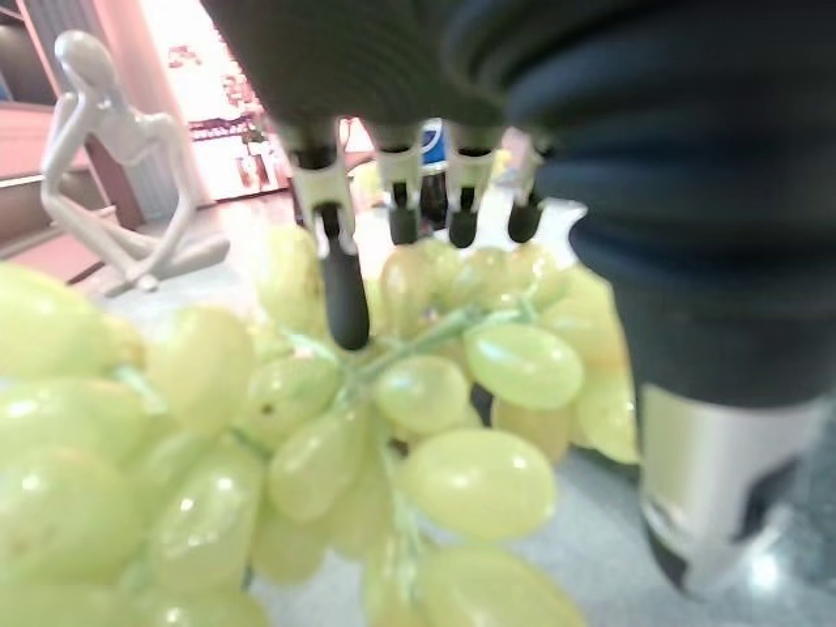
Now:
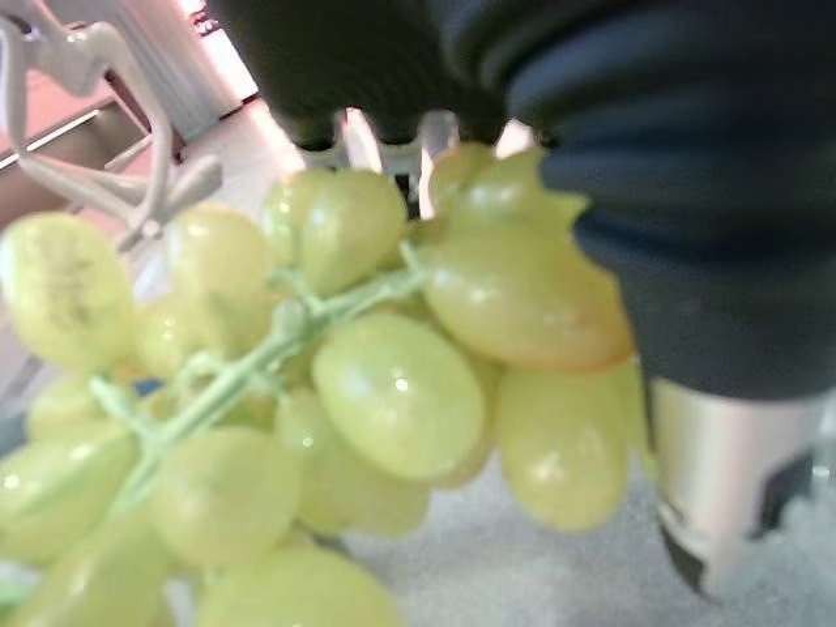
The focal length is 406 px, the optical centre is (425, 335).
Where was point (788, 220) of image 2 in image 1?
on the gripper
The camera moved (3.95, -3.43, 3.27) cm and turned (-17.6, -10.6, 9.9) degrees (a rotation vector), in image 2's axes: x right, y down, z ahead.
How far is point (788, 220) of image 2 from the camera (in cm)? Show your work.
Same point in image 1: it moves with the camera, so can't triangulate
Depth by eye ≈ 3.5 cm
